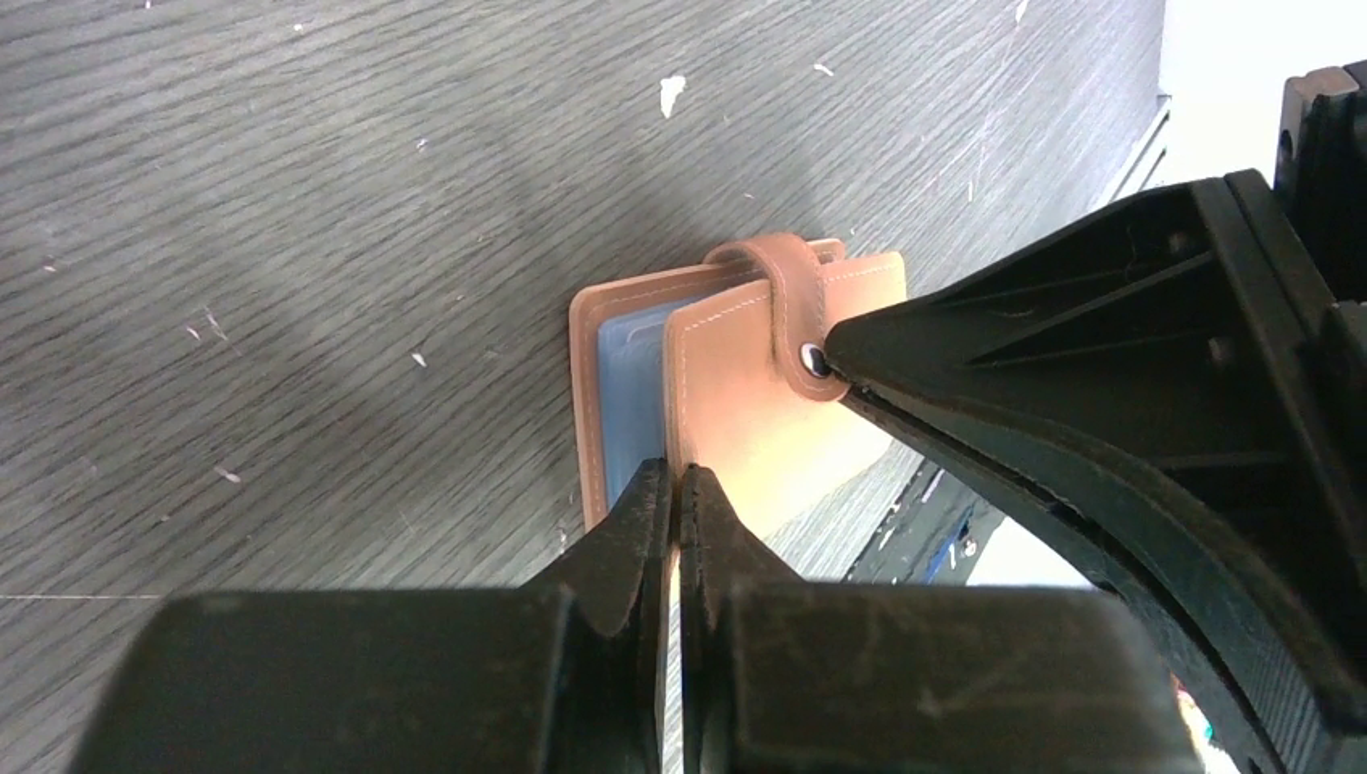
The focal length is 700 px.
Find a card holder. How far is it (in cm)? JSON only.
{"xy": [695, 386], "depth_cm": 13.8}
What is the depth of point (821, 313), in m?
0.167
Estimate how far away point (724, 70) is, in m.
0.169
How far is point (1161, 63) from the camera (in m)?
0.538
